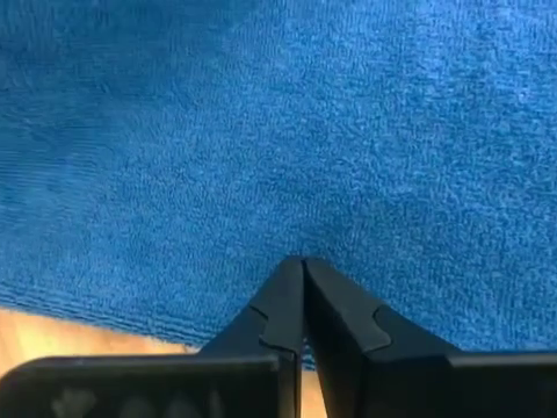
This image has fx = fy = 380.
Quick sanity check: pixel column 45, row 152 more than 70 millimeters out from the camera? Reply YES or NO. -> YES.
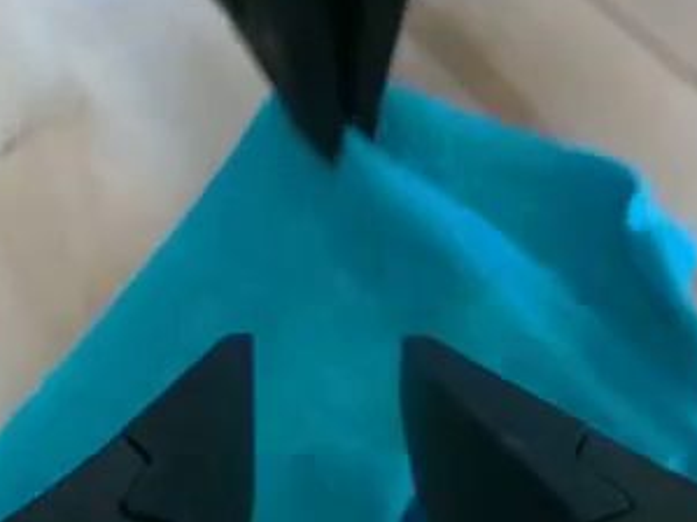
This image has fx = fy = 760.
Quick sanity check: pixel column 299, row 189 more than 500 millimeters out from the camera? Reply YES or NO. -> NO.
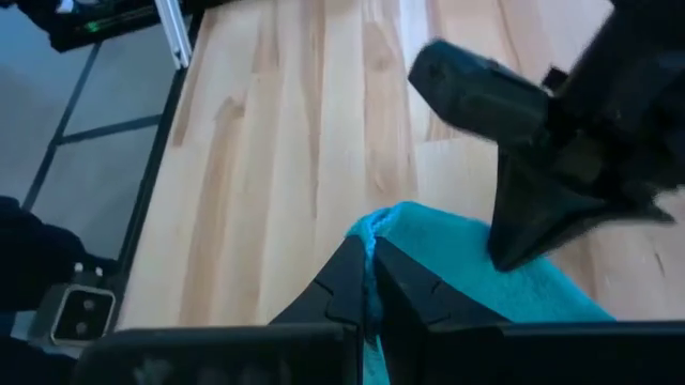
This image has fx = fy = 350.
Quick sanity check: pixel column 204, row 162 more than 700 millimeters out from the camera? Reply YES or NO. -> NO.
